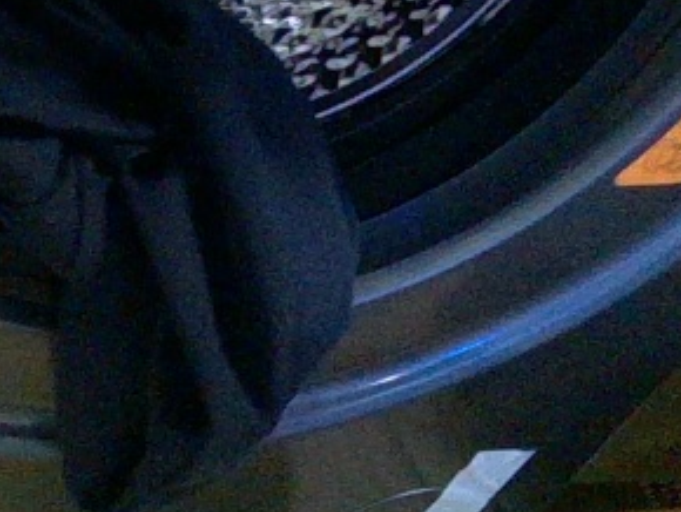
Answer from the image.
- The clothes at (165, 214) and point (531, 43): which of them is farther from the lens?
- Point (531, 43)
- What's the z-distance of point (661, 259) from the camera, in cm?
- ~42.9 centimetres
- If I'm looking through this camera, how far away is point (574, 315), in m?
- ~0.441 metres
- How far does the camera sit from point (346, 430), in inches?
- ~18.6 inches
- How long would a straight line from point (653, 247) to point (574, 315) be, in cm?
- ~4.5 centimetres
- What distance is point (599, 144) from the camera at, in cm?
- ~38.2 centimetres
